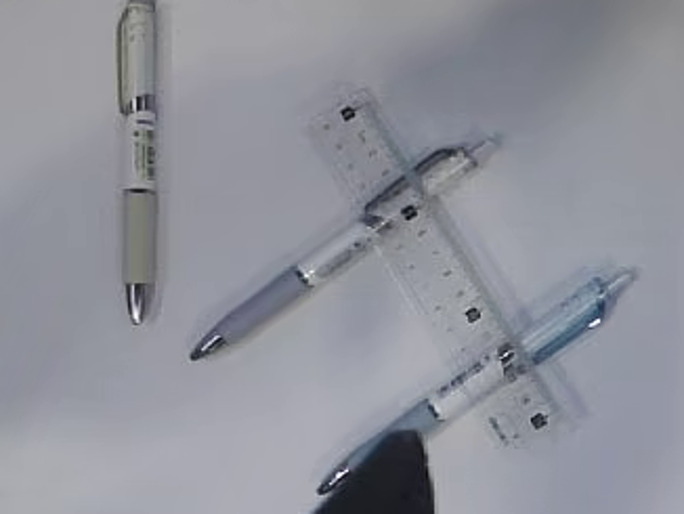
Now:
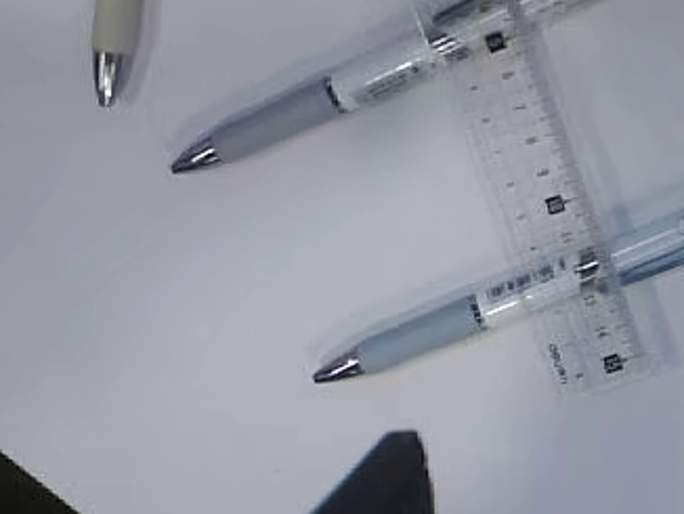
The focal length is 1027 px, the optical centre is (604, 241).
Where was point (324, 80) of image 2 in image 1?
[293, 267]
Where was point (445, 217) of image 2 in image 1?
[397, 346]
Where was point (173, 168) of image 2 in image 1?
[191, 357]
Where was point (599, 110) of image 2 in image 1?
[493, 244]
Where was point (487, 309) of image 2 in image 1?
[439, 402]
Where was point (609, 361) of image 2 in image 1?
[536, 420]
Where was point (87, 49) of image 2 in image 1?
[118, 284]
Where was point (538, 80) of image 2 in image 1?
[444, 231]
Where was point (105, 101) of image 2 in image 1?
[136, 321]
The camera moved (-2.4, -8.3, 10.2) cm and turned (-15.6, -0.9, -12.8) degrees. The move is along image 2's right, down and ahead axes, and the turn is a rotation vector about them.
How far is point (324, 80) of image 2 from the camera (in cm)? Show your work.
Same point in image 1: (293, 267)
Lens distortion: small
Corrected for the turn = (293, 267) rotated by (15.6, 0.9, 12.8) degrees = (332, -87)
Parallax in y = -87 − 80 = -167 px
Pixels from centre = -87 − 241 = -328 px
Depth = (focal length × move down − pixels from centre × move ahead) ÷ parallax = (1027 × (-8.3) − (-328) × 10.2) ÷ (-167) = (-8524.1 − (-3345.6)) ÷ (-167) = -5178.5 ÷ (-167) = 31.0 cm
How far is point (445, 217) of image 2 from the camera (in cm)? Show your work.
Same point in image 1: (397, 346)
Lens distortion: small
Corrected for the turn = (397, 346) rotated by (15.6, 0.9, 12.8) degrees = (424, 19)
Parallax in y = 19 − 217 = -198 px
Pixels from centre = 19 − 241 = -222 px
Depth = (focal length × move down − pixels from centre × move ahead) ÷ parallax = (1027 × (-8.3) − (-222) × 10.2) ÷ (-198) = (-8524.1 − (-2264.4)) ÷ (-198) = -6259.7 ÷ (-198) = 31.6 cm
